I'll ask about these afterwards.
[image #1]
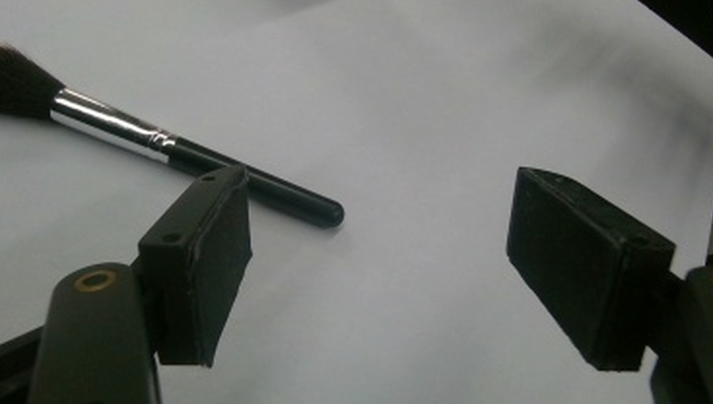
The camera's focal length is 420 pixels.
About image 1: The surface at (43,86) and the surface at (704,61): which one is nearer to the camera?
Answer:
The surface at (43,86)
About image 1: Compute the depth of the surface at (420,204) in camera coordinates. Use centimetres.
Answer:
21.0 centimeters
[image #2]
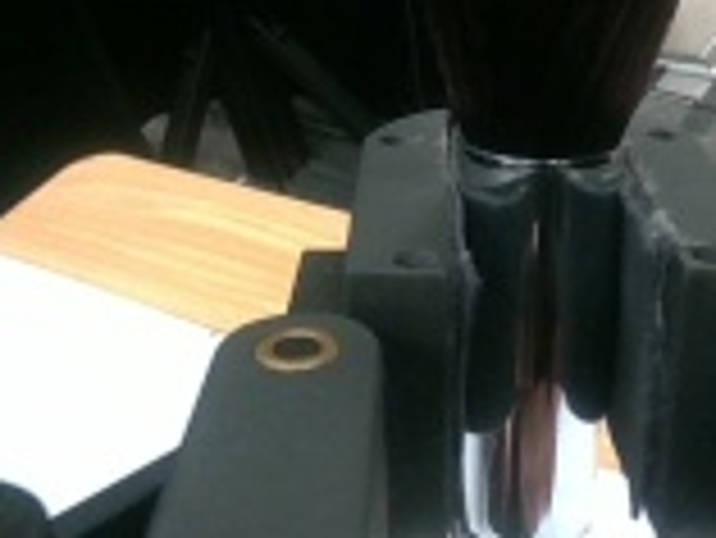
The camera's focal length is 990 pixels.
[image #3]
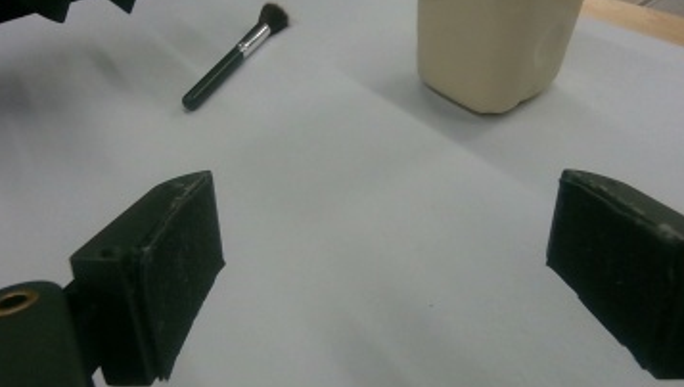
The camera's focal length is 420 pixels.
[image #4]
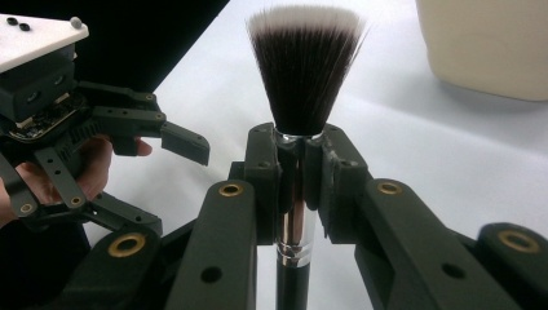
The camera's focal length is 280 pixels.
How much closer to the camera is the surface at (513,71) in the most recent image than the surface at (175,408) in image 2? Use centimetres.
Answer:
23.4 centimeters
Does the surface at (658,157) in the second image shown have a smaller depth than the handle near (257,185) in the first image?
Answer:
Yes
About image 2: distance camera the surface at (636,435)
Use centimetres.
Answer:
8.9 centimeters
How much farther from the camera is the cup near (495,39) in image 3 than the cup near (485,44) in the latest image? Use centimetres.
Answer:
9.2 centimeters
